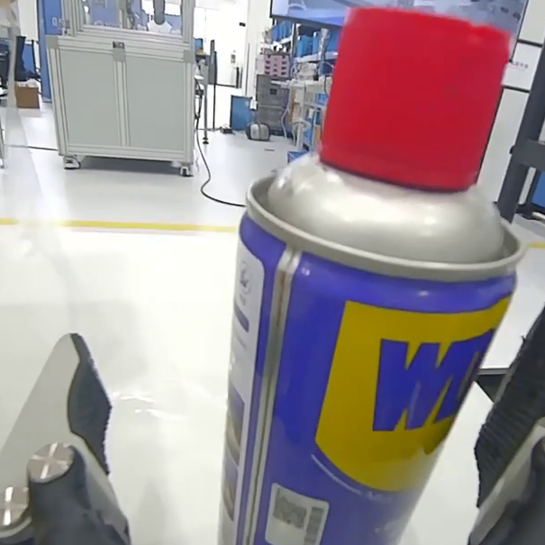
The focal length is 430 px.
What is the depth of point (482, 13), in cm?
269.5
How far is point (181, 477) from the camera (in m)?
0.21
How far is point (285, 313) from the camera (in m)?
0.09
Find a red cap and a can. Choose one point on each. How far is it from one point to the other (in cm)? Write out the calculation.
Red cap: pixel (411, 111), depth ≈ 7.8 cm
Can: pixel (375, 289), depth ≈ 8.2 cm
Offset across the image ≈ 3.3 cm
Depth offset = 8.2 − 7.8 = 0.4 cm
Distance = √(offset across the image² + depth offset²) = √(3.3² + 0.4²) = 3.3 cm
